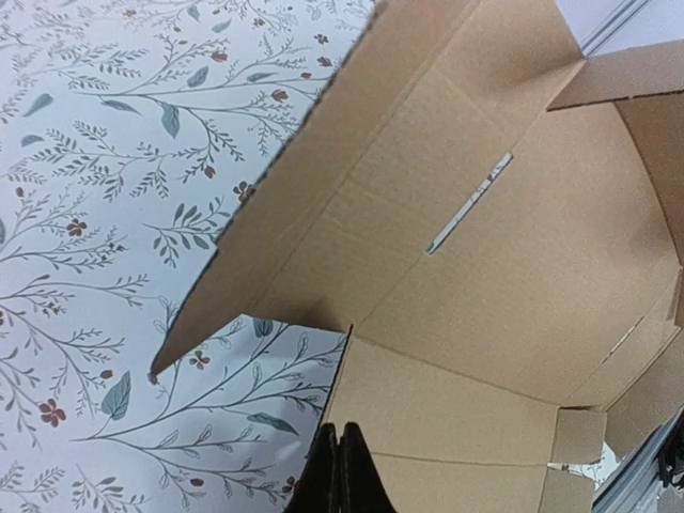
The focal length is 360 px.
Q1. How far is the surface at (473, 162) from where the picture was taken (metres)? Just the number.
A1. 0.144

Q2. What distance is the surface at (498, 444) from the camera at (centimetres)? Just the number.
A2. 22.9

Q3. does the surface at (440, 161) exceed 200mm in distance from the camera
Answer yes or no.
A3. No.

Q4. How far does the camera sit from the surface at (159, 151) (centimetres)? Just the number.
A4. 24.9

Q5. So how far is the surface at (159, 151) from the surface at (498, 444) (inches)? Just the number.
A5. 13.3

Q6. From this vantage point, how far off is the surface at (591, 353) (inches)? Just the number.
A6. 9.6

